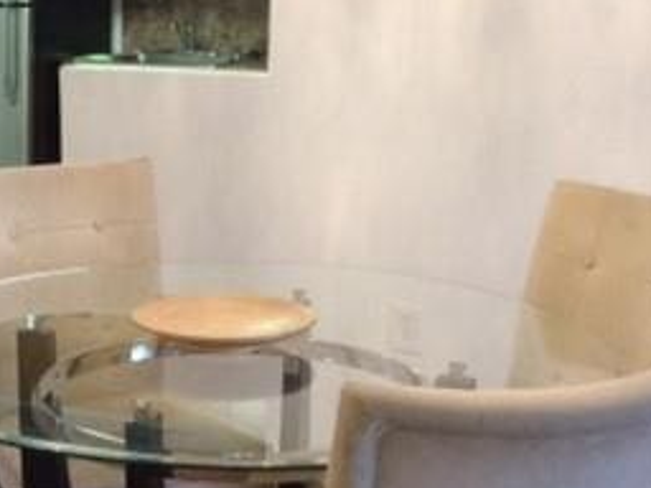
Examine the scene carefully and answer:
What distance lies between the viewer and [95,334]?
2.41 meters

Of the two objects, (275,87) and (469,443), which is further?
(275,87)

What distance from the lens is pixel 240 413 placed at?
205cm

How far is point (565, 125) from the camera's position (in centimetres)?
331

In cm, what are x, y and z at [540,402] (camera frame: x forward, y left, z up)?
(139, -21, -16)

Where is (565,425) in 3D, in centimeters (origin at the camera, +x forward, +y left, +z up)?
(140, -23, -18)

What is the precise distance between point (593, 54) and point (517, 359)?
1.11 meters

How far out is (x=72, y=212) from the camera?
2871 millimetres

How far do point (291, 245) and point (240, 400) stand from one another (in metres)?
1.49

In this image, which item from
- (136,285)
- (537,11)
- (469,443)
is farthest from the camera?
(537,11)

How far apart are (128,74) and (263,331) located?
1548 millimetres

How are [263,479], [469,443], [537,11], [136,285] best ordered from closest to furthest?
[469,443] → [263,479] → [136,285] → [537,11]

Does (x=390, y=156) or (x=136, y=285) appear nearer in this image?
(x=136, y=285)

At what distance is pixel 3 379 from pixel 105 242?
30.4 inches

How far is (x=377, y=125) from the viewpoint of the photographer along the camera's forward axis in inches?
135

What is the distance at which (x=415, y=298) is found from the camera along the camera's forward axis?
2783 mm

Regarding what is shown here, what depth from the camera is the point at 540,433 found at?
4.58 feet

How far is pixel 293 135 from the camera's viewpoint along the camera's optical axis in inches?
139

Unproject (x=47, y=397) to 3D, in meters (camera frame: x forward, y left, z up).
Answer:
(2.09, 0.43, -0.24)

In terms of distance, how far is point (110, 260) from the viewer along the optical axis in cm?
292

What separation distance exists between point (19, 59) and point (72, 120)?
1514 mm

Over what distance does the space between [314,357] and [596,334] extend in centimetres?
57
